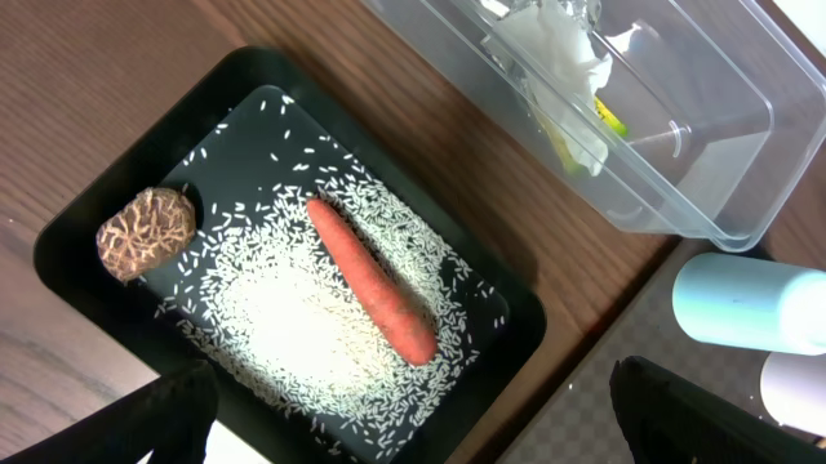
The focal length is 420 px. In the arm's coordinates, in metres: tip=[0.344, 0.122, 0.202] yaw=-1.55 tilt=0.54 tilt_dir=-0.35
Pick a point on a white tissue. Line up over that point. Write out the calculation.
White tissue: pixel (537, 30)
Going straight down, the gripper lands at: (353, 293)
Gap right in the image ≈ 0.119 m
Gap up in the image ≈ 0.183 m
Image right, in the arm's axes = (cos(yaw), sin(yaw)) = (cos(-1.55), sin(-1.55)) = (0.021, -1.000)
Image up, in the arm's axes = (-sin(yaw), cos(yaw)) = (1.000, 0.021)
Move = gap right × image right + gap up × image up = 0.119 × (0.021, -1.000) + 0.183 × (1.000, 0.021) = (0.185, -0.115) m
Target = tip + move = (0.344, 0.122) + (0.185, -0.115) = (0.529, 0.007) m
Distance to move = √(0.185² + (-0.115)²) = 0.218 m
Lined up already (within 0.02 m)? 0.218 ≥ 0.02, so no
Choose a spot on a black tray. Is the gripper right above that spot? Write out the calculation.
Black tray: pixel (119, 307)
Going straight down, the gripper lands at: (353, 293)
Gap right in the image ≈ -0.147 m
Gap up in the image ≈ -0.009 m
Image right, in the arm's axes = (cos(yaw), sin(yaw)) = (cos(-1.55), sin(-1.55)) = (0.021, -1.000)
Image up, in the arm's axes = (-sin(yaw), cos(yaw)) = (1.000, 0.021)
Move = gap right × image right + gap up × image up = -0.147 × (0.021, -1.000) + (-0.009) × (1.000, 0.021) = (-0.012, 0.147) m
Target = tip + move = (0.344, 0.122) + (-0.012, 0.147) = (0.332, 0.269) m
Distance to move = √((-0.012)² + 0.147²) = 0.147 m
Lined up (within 0.02 m)? 0.147 ≥ 0.02, so no
